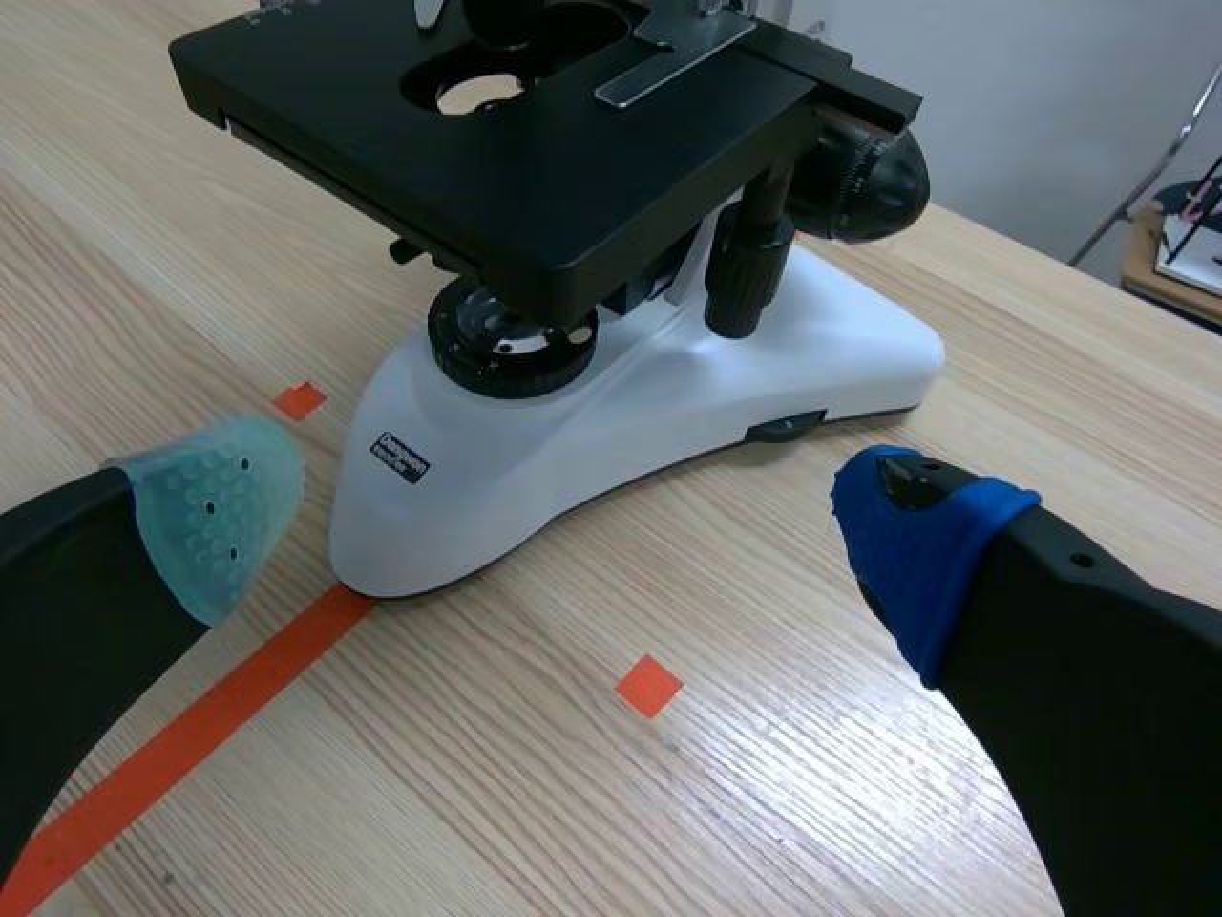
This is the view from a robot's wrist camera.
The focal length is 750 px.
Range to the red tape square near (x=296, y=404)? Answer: About 35.8 centimeters.
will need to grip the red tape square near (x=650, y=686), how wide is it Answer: About 1.9 centimeters.
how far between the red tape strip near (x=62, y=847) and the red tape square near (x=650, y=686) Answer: About 20.4 centimeters.
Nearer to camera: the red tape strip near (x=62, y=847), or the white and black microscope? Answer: The white and black microscope.
